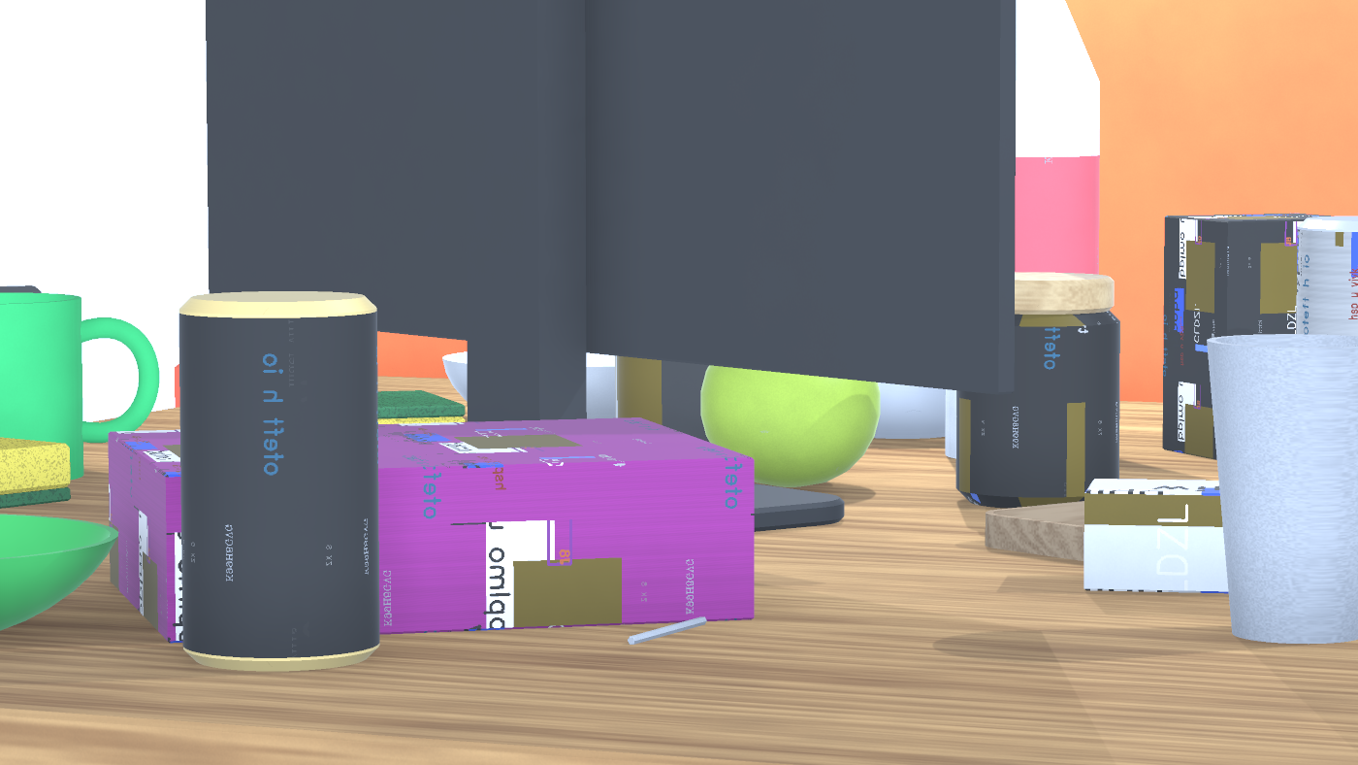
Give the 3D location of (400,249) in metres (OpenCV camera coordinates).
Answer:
(-0.129, -0.061, 1.867)

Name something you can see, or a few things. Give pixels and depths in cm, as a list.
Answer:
- cup [1288, 483]: 138.3 cm
- can [279, 480]: 132.6 cm

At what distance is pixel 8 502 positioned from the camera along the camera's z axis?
5.921 ft

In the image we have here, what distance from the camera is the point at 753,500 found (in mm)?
1448

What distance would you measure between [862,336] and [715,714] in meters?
0.382

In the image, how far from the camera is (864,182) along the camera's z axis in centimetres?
160.0

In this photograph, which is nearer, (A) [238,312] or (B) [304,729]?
(B) [304,729]

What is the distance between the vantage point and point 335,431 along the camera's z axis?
1.332 m

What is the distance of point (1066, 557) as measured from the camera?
162.1 centimetres

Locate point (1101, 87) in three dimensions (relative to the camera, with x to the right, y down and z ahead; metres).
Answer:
(0.242, -0.169, 2.320)

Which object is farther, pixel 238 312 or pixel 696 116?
pixel 696 116

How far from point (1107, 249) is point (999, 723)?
44.12 inches

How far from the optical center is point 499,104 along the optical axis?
1.752 metres

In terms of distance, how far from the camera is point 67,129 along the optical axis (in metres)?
5.574

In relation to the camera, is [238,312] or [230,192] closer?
[238,312]

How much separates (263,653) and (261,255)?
0.655 m

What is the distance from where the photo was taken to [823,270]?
5.326 ft

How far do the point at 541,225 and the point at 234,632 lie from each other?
17.20 inches
